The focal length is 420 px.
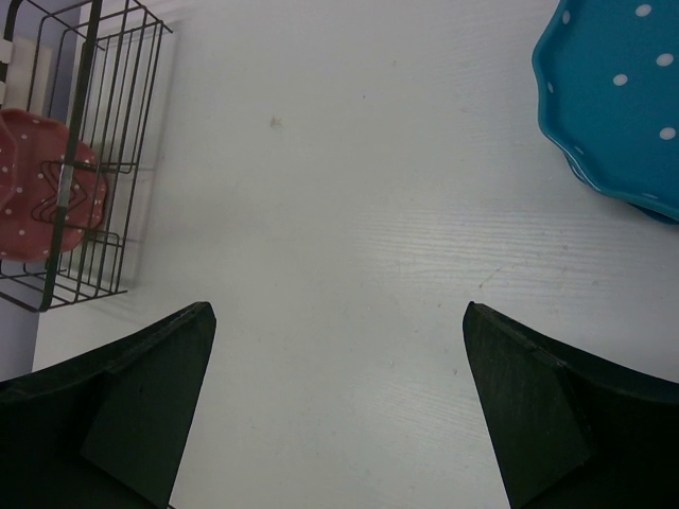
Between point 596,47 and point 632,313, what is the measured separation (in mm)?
168

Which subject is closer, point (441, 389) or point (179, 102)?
point (441, 389)

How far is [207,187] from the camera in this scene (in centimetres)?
49.1

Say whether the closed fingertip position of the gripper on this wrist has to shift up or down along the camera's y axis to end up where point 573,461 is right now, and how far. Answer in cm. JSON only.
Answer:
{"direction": "down", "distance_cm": 1.8}

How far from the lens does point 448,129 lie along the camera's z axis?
13.31 inches

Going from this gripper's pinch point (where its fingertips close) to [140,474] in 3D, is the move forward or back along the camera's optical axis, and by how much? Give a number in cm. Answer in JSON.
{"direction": "back", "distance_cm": 5.3}

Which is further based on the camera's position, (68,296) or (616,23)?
(68,296)

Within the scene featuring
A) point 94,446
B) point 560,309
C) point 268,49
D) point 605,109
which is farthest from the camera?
point 268,49

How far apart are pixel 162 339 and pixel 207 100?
464 mm

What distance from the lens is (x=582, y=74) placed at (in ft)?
0.847

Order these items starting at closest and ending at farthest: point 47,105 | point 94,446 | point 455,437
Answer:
point 94,446
point 455,437
point 47,105

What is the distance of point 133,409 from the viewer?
9.4 centimetres

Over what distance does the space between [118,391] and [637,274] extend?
11.55 inches

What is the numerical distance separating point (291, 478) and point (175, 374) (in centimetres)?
32.3

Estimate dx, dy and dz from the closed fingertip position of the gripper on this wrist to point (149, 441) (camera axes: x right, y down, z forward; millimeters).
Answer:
(-45, 25, -48)

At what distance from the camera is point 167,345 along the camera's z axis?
111 mm

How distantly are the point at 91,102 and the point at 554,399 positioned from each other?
75.5cm

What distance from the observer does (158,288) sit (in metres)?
0.522

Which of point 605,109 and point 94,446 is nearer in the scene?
point 94,446

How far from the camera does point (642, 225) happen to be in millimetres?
262

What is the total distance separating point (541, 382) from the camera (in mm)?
90

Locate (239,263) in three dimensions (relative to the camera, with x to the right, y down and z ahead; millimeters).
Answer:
(-104, 11, 450)

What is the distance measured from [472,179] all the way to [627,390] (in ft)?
0.897

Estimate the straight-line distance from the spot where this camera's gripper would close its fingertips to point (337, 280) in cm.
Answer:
23.2

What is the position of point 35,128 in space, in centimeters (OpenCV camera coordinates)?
(-37.8, -15.6, 52.0)

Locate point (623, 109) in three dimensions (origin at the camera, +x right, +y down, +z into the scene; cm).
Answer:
(17.1, -8.5, 24.6)

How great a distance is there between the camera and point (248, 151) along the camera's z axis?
1.509ft
